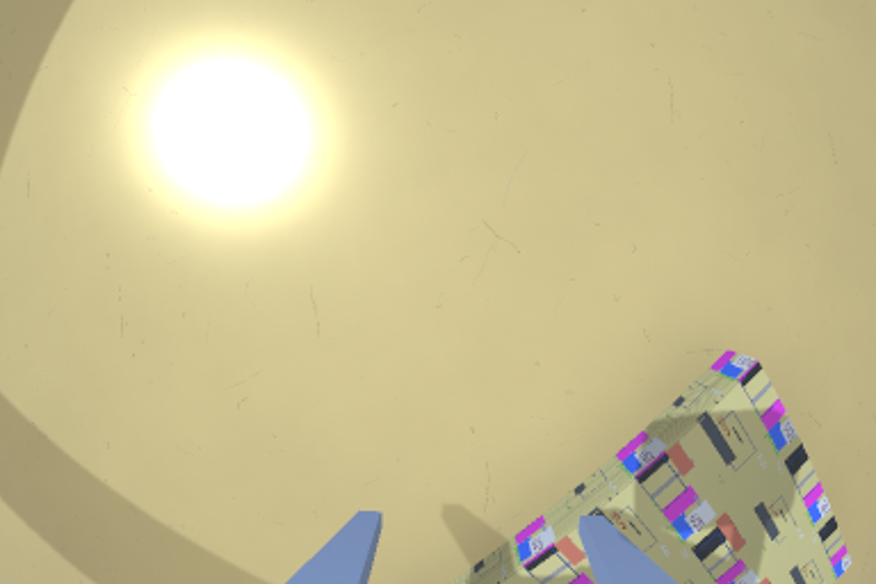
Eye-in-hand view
The axial distance from the jaws to the book is 24 mm.
The axial distance from the jaws to point (x=571, y=108) is 50 mm.
The move that takes the tool tip to point (x=678, y=548), in its own frame, is 83 mm to the right, 32 mm down and 23 mm forward.
The book lies to the gripper's right.
Before approaching point (x=571, y=108), the arm must first move 35 mm to the right and 138 mm up.
